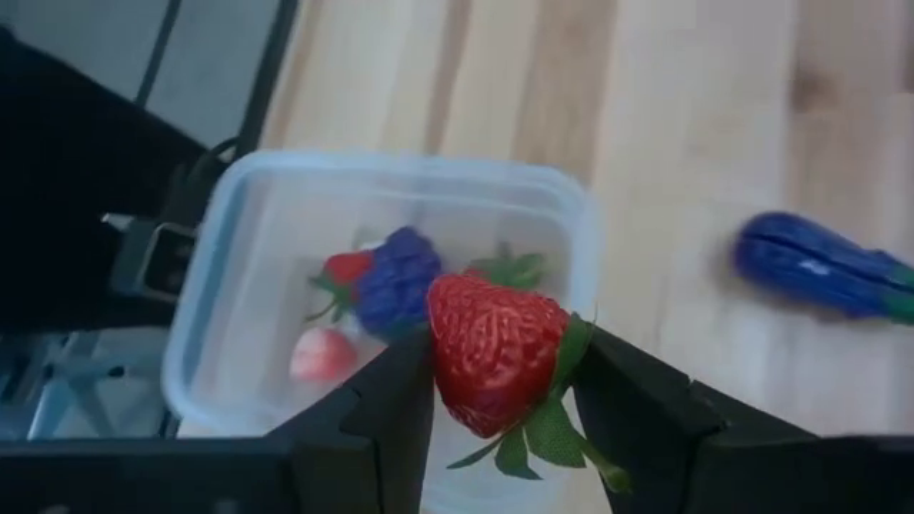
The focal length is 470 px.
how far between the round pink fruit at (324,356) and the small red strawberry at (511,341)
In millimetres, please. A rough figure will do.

191

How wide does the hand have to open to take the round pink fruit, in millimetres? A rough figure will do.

34

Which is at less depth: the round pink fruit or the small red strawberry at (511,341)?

small red strawberry

